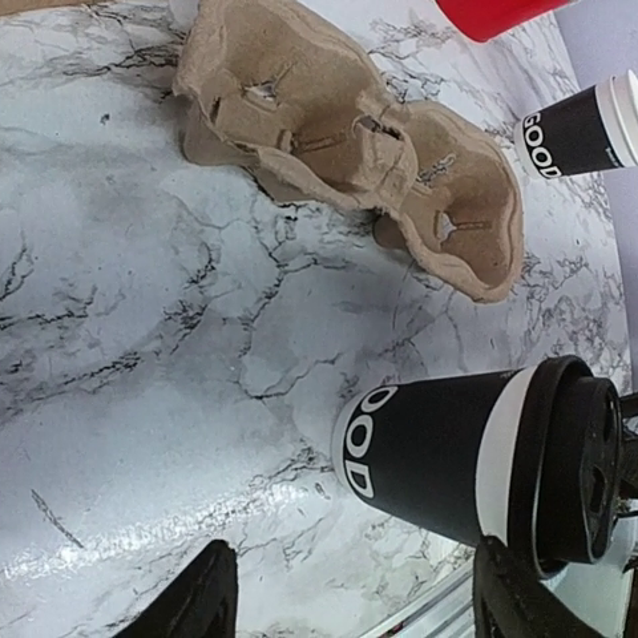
Prompt: How far ahead of the fingertips, along the approach axis, is the red cup at (481, 19)? Reply in plain English.
Response: The red cup at (481, 19): 34.9cm.

Prompt: To point directly at the red cup at (481, 19), which way does the arm need to shift in the wrist camera view, upward or downward? Reply in plain English.
Response: Up, in the image.

Prompt: Horizontal alignment with the red cup at (481, 19) requires moving which way, left or right? Reply in plain English.
Response: My answer: right.

